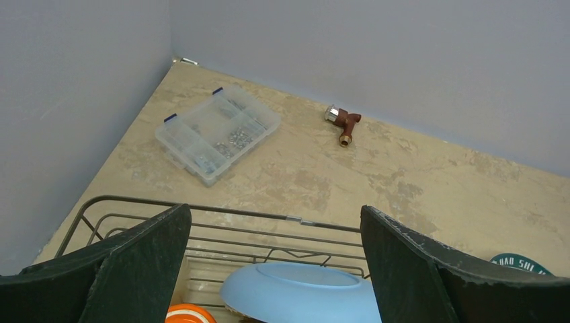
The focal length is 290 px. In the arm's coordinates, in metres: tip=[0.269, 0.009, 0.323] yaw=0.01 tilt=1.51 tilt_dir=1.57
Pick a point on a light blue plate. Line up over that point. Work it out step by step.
Light blue plate: pixel (277, 292)
Going straight down, the gripper lands at: (239, 295)
Offset right in the picture ≈ 0.035 m
Offset up in the picture ≈ 0.000 m
Picture right, in the arm's axes = (cos(yaw), sin(yaw)) = (cos(0.01), sin(0.01)) = (1.000, 0.010)
Picture up, in the arm's axes = (-sin(yaw), cos(yaw)) = (-0.010, 1.000)
Move = offset right × picture right + offset up × picture up = 0.035 × (1.000, 0.010) + 0.000 × (-0.010, 1.000) = (0.035, 0.000) m
Goal = tip + move = (0.269, 0.009) + (0.035, 0.000) = (0.304, 0.009) m
Distance to move = √(0.035² + 0.000²) = 0.035 m
Lined up already (within 0.02 m)? 0.035 ≥ 0.02, so no
